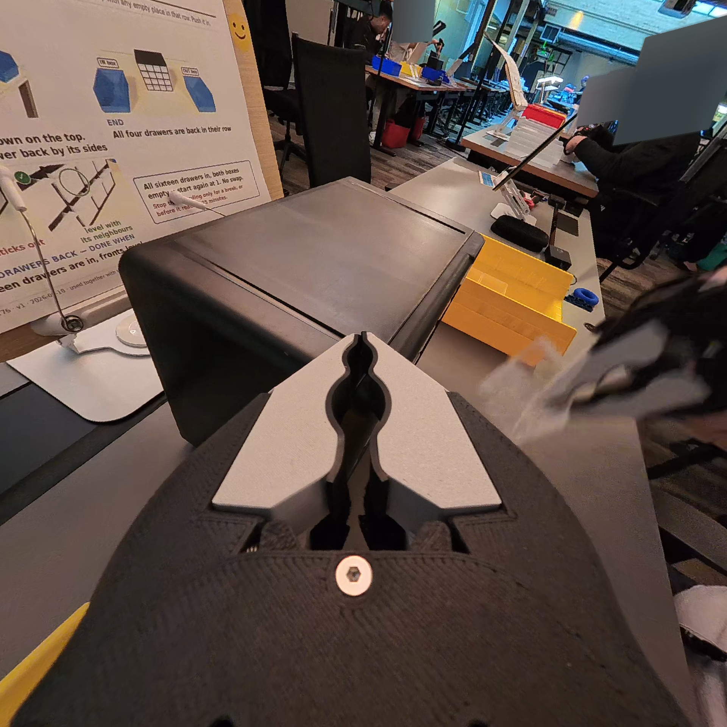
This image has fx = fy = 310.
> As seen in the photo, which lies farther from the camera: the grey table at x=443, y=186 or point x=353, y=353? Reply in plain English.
Ranking the grey table at x=443, y=186 and point x=353, y=353 by depth, the farther comes out as the grey table at x=443, y=186.
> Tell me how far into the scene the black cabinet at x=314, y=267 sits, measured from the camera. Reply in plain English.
The distance between the camera and the black cabinet at x=314, y=267 comes out to 19.0 centimetres.
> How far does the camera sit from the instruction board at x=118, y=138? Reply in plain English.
The distance from the camera to the instruction board at x=118, y=138 is 22.3 centimetres.
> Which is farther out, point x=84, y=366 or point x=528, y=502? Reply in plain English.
In terms of distance to the camera, between point x=84, y=366 and point x=528, y=502 the larger belongs to point x=84, y=366.
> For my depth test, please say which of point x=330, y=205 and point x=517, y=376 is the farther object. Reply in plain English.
Of point x=330, y=205 and point x=517, y=376, the one sitting further away is point x=517, y=376.
